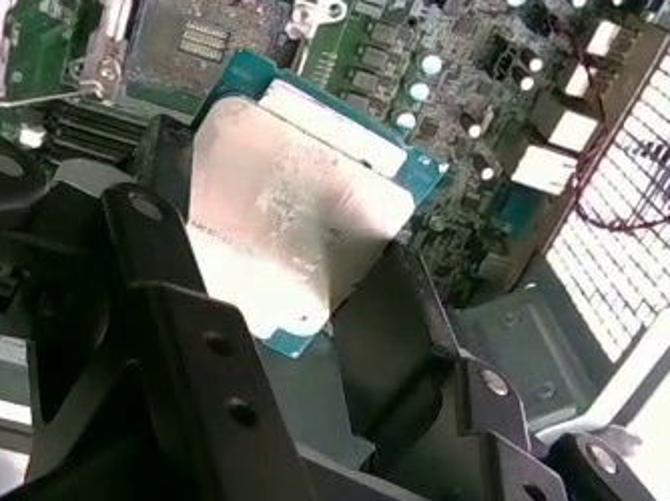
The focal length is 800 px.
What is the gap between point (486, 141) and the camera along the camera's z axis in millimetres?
367

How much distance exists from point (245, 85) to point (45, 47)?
0.218 m

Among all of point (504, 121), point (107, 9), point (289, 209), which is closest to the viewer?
point (289, 209)

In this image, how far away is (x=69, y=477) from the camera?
2.85 inches

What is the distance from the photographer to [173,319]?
0.088 metres

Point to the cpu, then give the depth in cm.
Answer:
(291, 207), 15.1 cm

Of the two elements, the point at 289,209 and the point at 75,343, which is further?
the point at 289,209

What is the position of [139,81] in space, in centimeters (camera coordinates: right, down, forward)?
(-8.3, -7.2, 33.1)

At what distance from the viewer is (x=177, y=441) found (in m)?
0.075

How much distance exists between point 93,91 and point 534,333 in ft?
0.675

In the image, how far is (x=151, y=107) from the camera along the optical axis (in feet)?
1.112

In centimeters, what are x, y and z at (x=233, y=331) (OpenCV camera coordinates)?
(-1.2, 1.0, 9.3)

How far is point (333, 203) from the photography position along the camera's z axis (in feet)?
0.498

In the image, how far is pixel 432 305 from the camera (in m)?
0.145

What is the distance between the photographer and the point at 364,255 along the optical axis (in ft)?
0.520

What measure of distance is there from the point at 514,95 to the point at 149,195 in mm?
267

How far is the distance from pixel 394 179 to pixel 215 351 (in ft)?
0.229

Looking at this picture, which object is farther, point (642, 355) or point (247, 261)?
point (642, 355)
